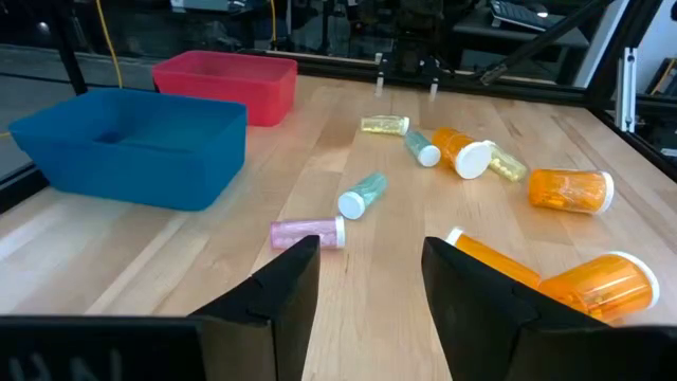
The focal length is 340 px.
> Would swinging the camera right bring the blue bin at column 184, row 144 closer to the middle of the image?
no
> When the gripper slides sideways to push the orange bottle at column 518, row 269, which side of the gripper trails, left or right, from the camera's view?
left
